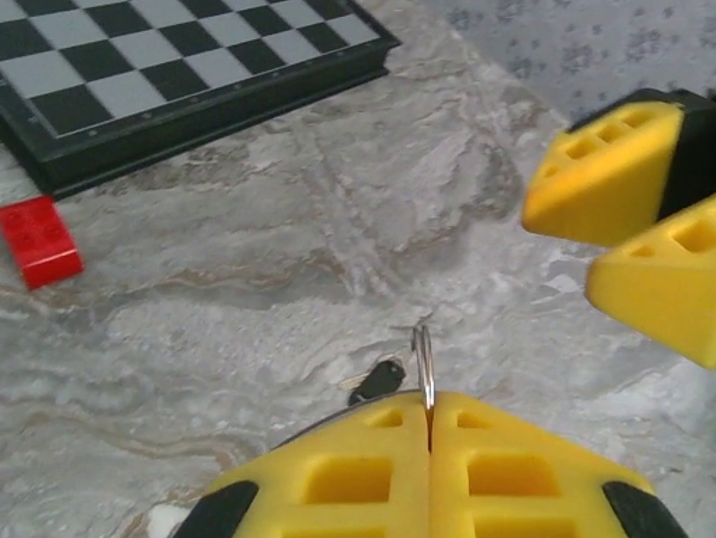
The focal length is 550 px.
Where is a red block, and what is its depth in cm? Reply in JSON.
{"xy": [34, 229], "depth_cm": 34.4}
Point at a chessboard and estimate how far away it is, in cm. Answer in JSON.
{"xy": [101, 75], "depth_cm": 41.1}
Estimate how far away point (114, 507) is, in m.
0.291
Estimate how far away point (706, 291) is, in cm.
13.5
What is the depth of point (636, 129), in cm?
18.5
